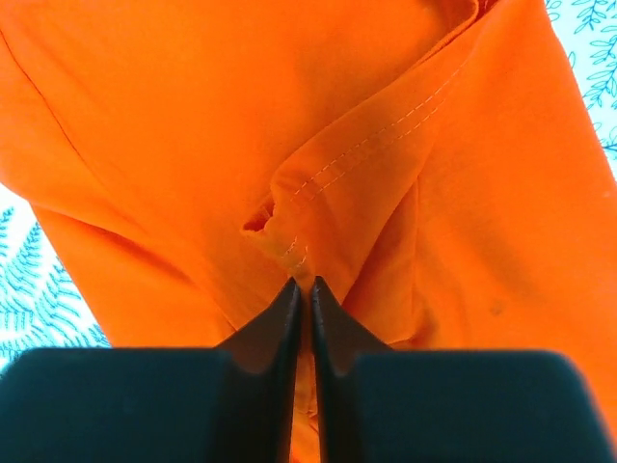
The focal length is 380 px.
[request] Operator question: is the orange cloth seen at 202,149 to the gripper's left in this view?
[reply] Yes
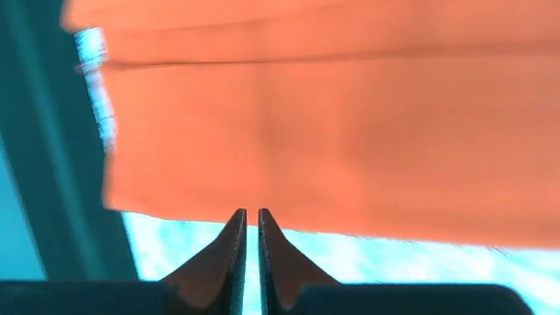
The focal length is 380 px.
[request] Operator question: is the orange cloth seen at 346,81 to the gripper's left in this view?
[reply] No
